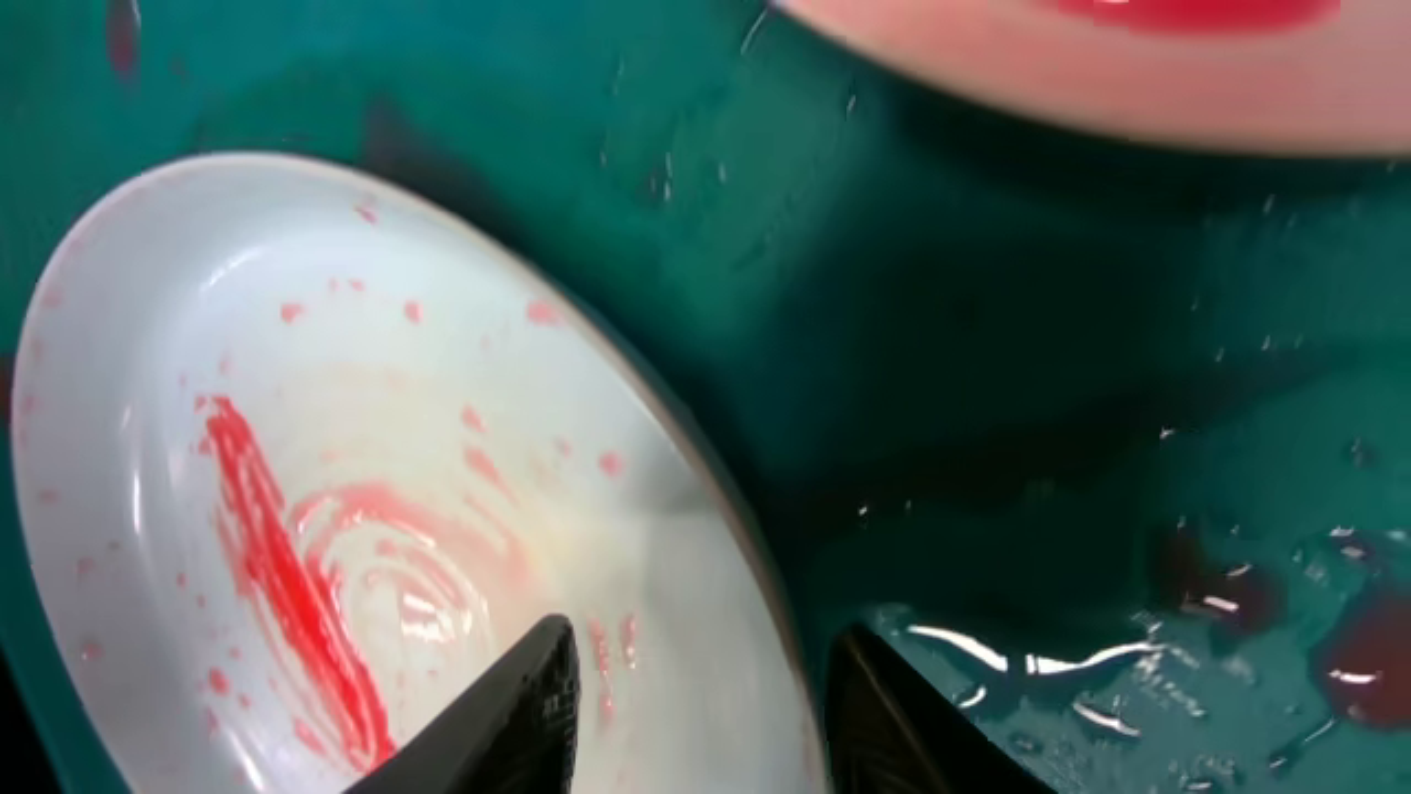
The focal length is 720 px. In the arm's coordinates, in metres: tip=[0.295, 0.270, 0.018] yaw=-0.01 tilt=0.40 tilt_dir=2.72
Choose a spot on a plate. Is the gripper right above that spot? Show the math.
Plate: pixel (334, 442)
Where the gripper would land: (742, 587)
Error right in the image ~ -0.084 m
Error up in the image ~ 0.012 m
Image right, in the arm's axes = (cos(yaw), sin(yaw)) = (cos(-0.01), sin(-0.01)) = (1.000, -0.010)
Image up, in the arm's axes = (-sin(yaw), cos(yaw)) = (0.010, 1.000)
Move = error right * image right + error up * image up = -0.084 * (1.000, -0.010) + 0.012 * (0.010, 1.000) = (-0.084, 0.013) m
New position = tip + move = (0.295, 0.270) + (-0.084, 0.013) = (0.211, 0.283) m
Distance to move = sqrt((-0.084)**2 + 0.013**2) = 0.085 m
Lined up (within 0.02 m)? 0.085 >= 0.02, so no
